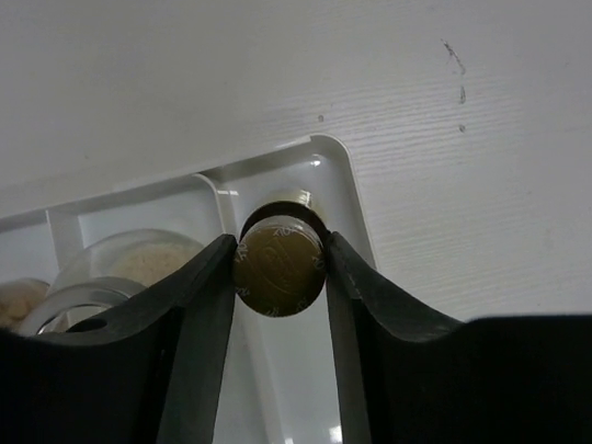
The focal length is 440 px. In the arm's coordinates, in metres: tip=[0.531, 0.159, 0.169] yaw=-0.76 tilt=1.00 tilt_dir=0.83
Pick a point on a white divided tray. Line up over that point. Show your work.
White divided tray: at (277, 390)
Spot straight below the gripper: (280, 242)
Error right in the image ≈ -0.012 m
Error up in the image ≈ -0.093 m
Image right, in the arm's axes = (cos(yaw), sin(yaw)) = (cos(-0.76), sin(-0.76)) = (0.725, -0.689)
Image up, in the arm's axes = (-sin(yaw), cos(yaw)) = (0.689, 0.725)
Move = error right * image right + error up * image up = -0.012 * (0.725, -0.689) + (-0.093) * (0.689, 0.725) = (-0.073, -0.059) m
Target = tip + move = (0.531, 0.159) + (-0.073, -0.059) = (0.458, 0.100) m
Distance to move = sqrt((-0.073)^2 + (-0.059)^2) = 0.094 m
Already lined up (within 0.02 m)? 0.094 >= 0.02, so no
